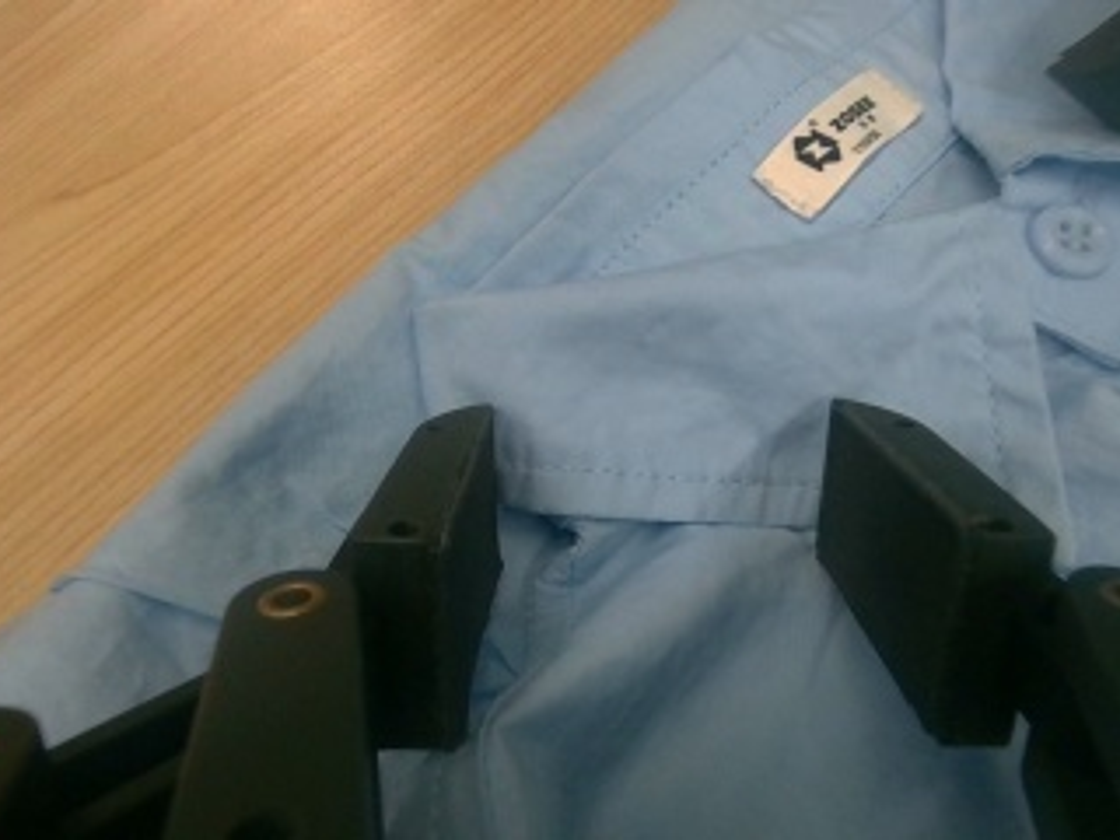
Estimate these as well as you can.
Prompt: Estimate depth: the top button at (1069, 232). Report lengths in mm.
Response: Estimated at 109 mm.

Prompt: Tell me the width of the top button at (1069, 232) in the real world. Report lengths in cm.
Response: My estimate is 1.1 cm.

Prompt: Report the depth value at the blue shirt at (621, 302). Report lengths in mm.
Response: Roughly 101 mm.

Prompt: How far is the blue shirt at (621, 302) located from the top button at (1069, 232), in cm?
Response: ~6.7 cm

